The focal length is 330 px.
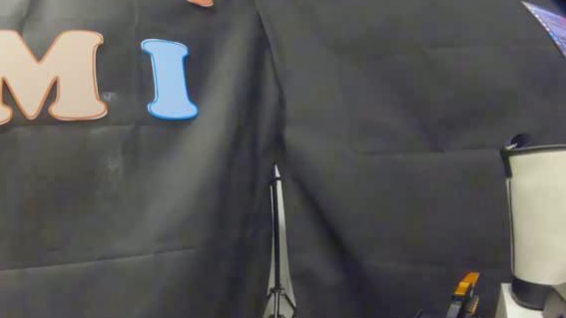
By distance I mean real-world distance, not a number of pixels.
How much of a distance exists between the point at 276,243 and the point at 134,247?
0.519m

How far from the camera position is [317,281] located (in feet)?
3.445

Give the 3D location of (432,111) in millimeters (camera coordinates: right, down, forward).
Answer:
(487, -198, 965)

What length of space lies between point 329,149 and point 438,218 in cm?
43.0

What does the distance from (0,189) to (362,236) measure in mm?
1039

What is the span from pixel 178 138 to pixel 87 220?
1.242ft

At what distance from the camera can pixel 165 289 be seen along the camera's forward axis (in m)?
0.772

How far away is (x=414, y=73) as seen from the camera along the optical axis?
0.991 metres

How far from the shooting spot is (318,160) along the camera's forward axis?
42.78 inches

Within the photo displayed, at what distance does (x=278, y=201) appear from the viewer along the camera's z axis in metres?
1.160

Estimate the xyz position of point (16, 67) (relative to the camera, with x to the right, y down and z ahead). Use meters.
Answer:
(-0.623, -0.325, 0.607)

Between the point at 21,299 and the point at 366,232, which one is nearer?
the point at 21,299

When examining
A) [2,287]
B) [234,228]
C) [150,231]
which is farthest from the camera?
[234,228]

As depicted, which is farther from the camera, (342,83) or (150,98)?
(342,83)

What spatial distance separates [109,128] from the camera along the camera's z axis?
0.778m

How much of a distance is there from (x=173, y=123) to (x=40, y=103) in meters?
0.384

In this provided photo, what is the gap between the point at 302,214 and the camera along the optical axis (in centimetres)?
110.5

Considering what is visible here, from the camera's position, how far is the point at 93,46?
769 mm

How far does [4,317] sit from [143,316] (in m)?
0.384

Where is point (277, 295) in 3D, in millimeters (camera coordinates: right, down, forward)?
(0, 548, 1076)

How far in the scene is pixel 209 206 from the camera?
90.4cm

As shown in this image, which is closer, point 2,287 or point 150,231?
point 2,287

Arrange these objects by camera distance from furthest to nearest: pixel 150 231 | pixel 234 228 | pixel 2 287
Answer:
1. pixel 234 228
2. pixel 150 231
3. pixel 2 287
